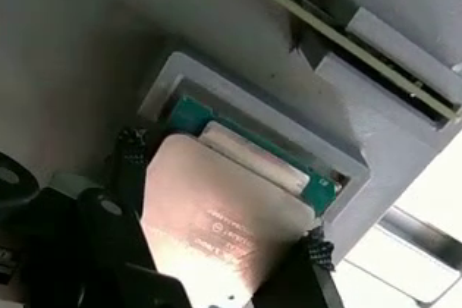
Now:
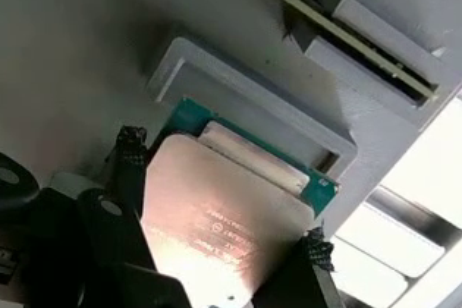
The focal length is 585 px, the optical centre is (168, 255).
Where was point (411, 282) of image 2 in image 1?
[423, 307]
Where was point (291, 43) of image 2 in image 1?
[298, 57]
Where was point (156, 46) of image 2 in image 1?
[151, 59]
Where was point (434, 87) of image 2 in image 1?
[457, 107]
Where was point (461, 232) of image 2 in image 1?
out of view
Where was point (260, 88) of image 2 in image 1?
[265, 106]
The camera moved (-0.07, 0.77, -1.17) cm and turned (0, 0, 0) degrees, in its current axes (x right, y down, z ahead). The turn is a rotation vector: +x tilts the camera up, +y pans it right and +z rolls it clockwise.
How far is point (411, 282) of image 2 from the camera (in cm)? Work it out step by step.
Match in image 1: (423, 307)
Lens distortion: small
Corrected for the turn = (423, 307) rotated by (0, 0, 0) degrees = (423, 307)
Parallax in y = 307 − 282 = 25 px
Pixels from centre = 307 − 255 = 52 px
Depth = (focal length × move down − pixels from centre × move ahead) / parallax = (585 × 0.77 − 52 × (-1.17)) / 25 = (450.45 − (-60.84)) / 25 = 511.29 / 25 = 20.5 cm
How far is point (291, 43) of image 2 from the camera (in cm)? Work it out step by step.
Match in image 1: (298, 57)
Lens distortion: small
Corrected for the turn = (298, 57) rotated by (0, 0, 0) degrees = (298, 57)
Parallax in y = 57 − 43 = 14 px
Pixels from centre = 57 − 255 = -198 px
Depth = (focal length × move down − pixels from centre × move ahead) / parallax = (585 × 0.77 − (-198) × (-1.17)) / 14 = (450.45 − 231.66) / 14 = 218.79 / 14 = 15.6 cm
